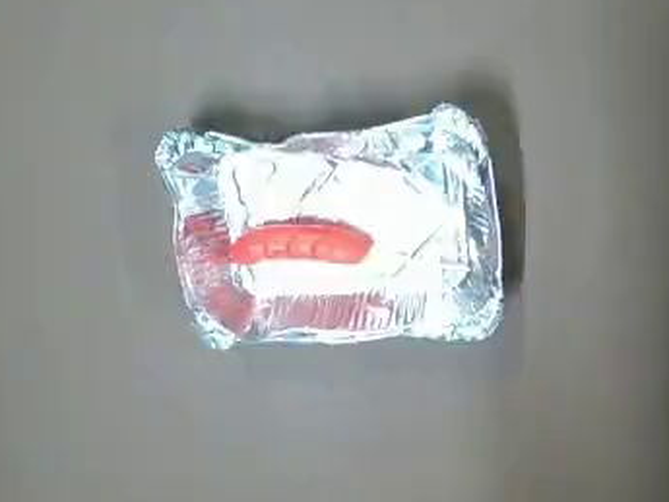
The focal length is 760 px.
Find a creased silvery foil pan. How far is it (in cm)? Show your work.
Location: (406, 187)
Opposite edges: (176, 249), (496, 219)
Span in the image = √((496 - 176)² + (249 - 219)²) = 321 px
True span ≈ 22.1 cm
Distance from the camera = focal length · true span / span in the image = 760 · 22.1 / 321 = 52.3 cm
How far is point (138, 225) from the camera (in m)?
0.564
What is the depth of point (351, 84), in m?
0.517
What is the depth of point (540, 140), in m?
0.521
